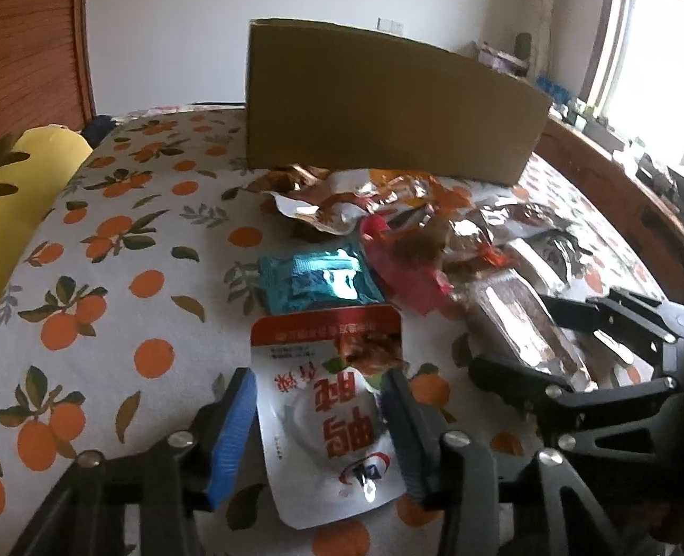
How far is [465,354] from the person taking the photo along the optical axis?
161 mm

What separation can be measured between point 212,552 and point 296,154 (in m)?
0.27

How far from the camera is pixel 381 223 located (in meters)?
0.18

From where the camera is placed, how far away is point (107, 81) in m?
1.31

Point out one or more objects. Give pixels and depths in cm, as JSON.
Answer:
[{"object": "teal packet", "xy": [323, 281], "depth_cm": 15.8}]

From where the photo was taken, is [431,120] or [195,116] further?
[195,116]

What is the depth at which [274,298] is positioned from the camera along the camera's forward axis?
15.4 centimetres

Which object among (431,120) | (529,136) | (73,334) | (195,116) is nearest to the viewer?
(73,334)

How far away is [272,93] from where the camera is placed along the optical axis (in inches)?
8.25

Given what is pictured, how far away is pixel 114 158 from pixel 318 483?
1.075 ft

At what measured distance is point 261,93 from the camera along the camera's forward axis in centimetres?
20.7

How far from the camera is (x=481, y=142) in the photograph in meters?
0.28

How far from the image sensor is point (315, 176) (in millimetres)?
221

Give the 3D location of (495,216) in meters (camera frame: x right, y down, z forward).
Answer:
(0.124, -0.051, 0.239)

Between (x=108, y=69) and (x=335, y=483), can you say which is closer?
(x=335, y=483)

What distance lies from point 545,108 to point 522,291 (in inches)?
9.34

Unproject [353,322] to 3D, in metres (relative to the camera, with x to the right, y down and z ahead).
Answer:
(0.005, 0.019, 0.136)

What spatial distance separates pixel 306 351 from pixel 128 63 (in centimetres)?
213.7
